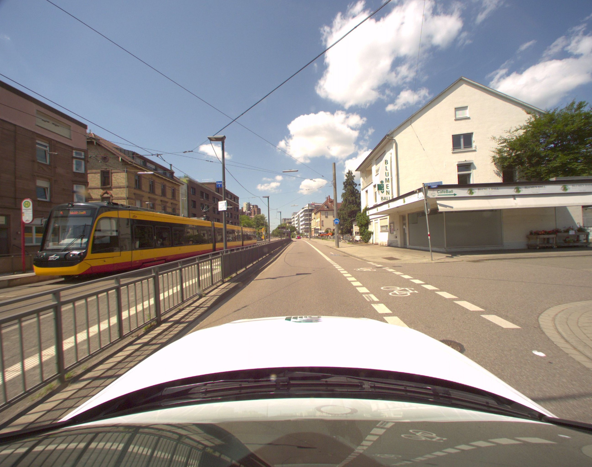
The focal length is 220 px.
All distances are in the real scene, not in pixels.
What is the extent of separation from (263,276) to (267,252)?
25.1ft

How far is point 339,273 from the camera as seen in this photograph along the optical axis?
8184 mm

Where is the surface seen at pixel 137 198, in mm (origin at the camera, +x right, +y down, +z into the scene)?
(-23619, -4895, 32172)

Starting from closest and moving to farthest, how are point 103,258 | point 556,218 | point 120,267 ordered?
point 103,258
point 120,267
point 556,218

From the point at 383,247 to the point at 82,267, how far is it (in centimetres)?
1957

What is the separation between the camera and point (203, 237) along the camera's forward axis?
20615 millimetres

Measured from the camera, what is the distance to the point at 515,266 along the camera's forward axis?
27.0ft

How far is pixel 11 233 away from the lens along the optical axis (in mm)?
17916

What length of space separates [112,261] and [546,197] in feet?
69.3

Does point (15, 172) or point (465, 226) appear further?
point (15, 172)

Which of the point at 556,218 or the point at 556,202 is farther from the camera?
the point at 556,218

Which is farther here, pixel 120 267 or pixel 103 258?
pixel 120 267

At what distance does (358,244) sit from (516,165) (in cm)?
1550

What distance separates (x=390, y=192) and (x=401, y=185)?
123 cm

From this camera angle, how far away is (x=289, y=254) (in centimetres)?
1830

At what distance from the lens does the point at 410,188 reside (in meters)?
19.3

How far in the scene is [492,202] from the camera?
1104 cm

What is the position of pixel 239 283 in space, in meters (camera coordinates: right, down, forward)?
(-1.79, 1.52, 6.60)

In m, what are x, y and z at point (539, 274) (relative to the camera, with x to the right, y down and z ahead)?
(7.13, 1.25, 6.61)

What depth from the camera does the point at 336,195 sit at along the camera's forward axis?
2405 centimetres

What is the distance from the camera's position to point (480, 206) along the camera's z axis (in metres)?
11.0

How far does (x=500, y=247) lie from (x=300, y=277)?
518 inches

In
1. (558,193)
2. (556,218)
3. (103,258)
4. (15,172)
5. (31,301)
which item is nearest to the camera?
(31,301)
